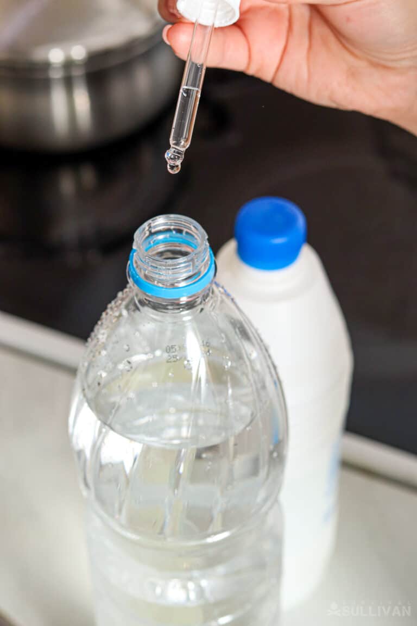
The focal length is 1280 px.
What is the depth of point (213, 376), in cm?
54.7
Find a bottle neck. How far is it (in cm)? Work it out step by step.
Location: (171, 262)
Edges: (169, 308), (174, 215)
Size in pixels = sqrt((174 - 169)^2 + (308 - 215)^2) = 93 px
True size ≈ 3.6 cm
Depth = focal length * true size / size in pixels = 1280 * 3.6 / 93 = 49.5 cm
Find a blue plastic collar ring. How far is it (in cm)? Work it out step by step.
Location: (173, 289)
Edges: (132, 280), (210, 282)
Size in pixels = sqrt((210 - 132)^2 + (282 - 280)^2) = 78 px
True size ≈ 3.0 cm
Depth = focal length * true size / size in pixels = 1280 * 3.0 / 78 = 49.2 cm
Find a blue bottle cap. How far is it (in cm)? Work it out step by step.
Location: (270, 233)
Edges: (254, 267), (285, 200)
Size in pixels = sqrt((285 - 254)^2 + (267 - 200)^2) = 74 px
True size ≈ 3.3 cm
Depth = focal length * true size / size in pixels = 1280 * 3.3 / 74 = 57.1 cm
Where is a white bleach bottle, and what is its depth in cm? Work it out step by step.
Location: (301, 369)
Edges: (273, 197), (314, 588)
Size in pixels = sqrt((314 - 273)^2 + (588 - 197)^2) = 393 px
True size ≈ 18.1 cm
Depth = focal length * true size / size in pixels = 1280 * 18.1 / 393 = 59.0 cm
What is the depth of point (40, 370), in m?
0.770
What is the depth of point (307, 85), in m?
0.622
